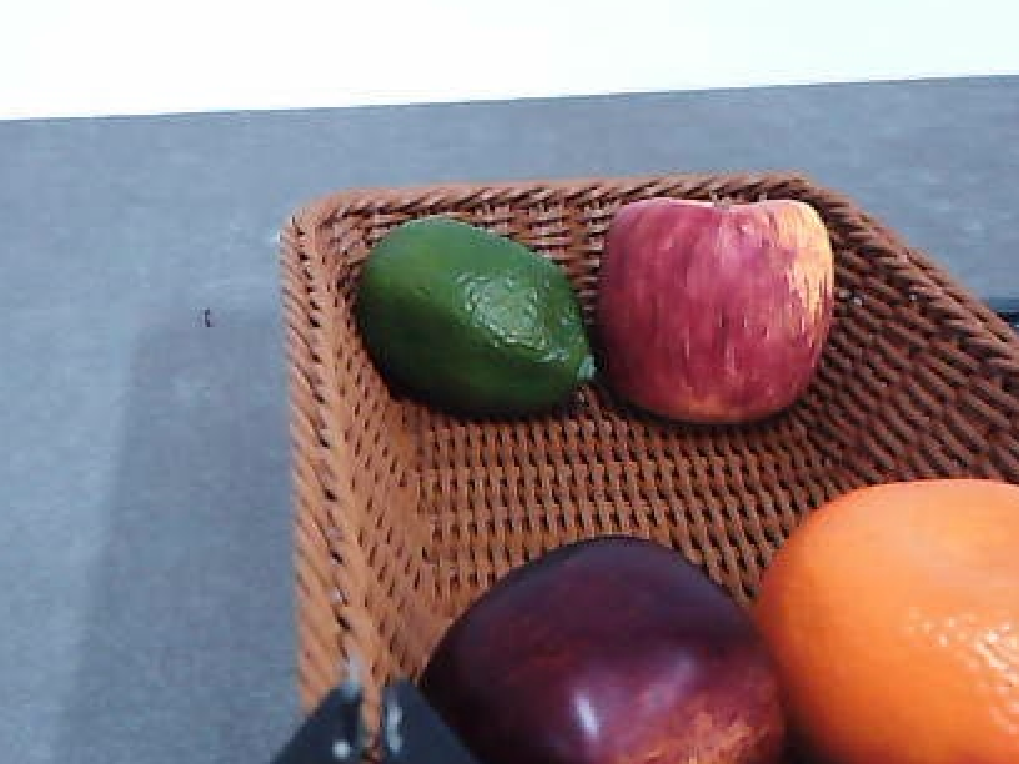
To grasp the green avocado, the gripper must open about 0.059 metres.
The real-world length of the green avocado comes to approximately 0.083 metres.
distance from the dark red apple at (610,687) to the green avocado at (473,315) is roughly 0.171 metres
